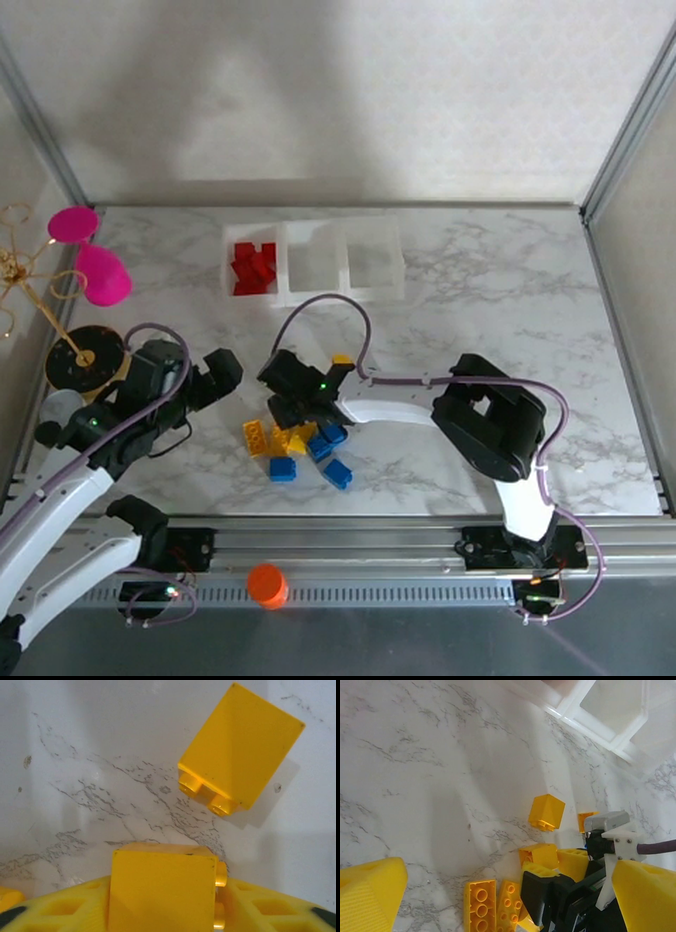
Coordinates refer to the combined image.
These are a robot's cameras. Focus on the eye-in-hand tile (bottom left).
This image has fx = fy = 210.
Does the spot at pixel (175, 751) fall at a range of less than 70 mm from the camera?

no

Which is at less depth: the loose yellow brick at (238, 748) or the spot at pixel (68, 818)?

the loose yellow brick at (238, 748)

What's the camera's distance to the spot at pixel (26, 882)? A rough figure will do.

110 mm

If I drew a straight line from the loose yellow brick at (238, 748) to the spot at pixel (56, 833), how long would it be? A rough figure will do.

100 mm

What is the distance between the camera and the spot at pixel (56, 833)? A rough figure will do.

111 mm

How far from the camera would you say the spot at pixel (109, 786) is? A rough figure will do.

110 mm

